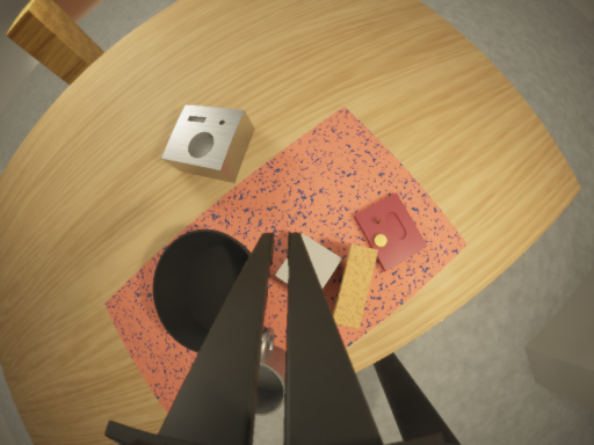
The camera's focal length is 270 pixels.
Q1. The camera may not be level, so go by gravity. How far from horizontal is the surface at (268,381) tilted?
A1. 0°

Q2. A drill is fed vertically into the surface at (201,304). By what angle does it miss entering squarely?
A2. 0°

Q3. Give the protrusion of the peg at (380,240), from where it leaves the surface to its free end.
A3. 0.7 cm

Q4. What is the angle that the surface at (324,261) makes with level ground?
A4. 0°

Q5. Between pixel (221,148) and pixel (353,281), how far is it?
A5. 25.7 cm

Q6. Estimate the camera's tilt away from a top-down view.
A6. 14°

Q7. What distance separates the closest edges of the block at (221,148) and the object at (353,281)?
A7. 20.5 cm

